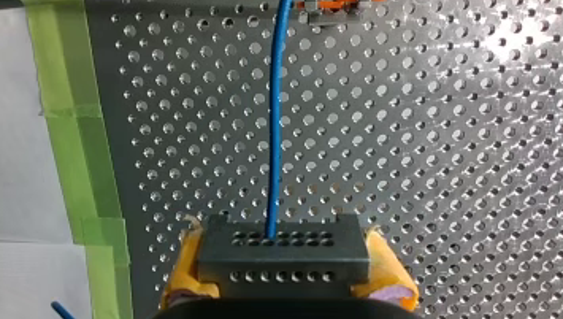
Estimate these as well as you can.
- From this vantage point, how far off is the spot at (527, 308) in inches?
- 16.9 inches
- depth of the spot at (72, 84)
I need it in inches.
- 15.9 inches
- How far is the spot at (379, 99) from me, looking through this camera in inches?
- 15.4 inches
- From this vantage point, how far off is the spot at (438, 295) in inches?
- 16.9 inches
